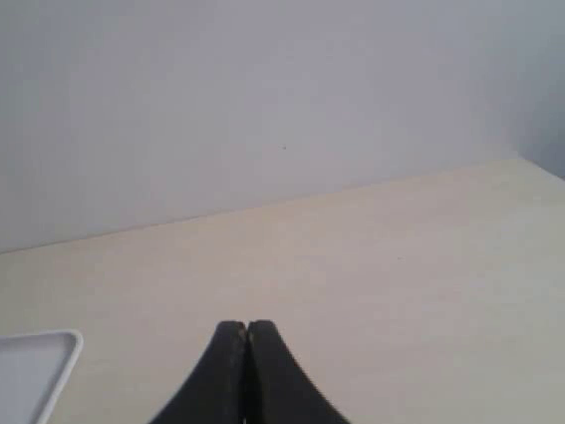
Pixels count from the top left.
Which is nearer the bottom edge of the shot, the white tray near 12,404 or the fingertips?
the white tray near 12,404
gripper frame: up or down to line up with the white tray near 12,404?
down
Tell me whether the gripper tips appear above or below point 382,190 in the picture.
below
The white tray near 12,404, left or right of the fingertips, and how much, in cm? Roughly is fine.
left by 20 cm
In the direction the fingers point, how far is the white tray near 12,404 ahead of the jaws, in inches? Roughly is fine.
10 in
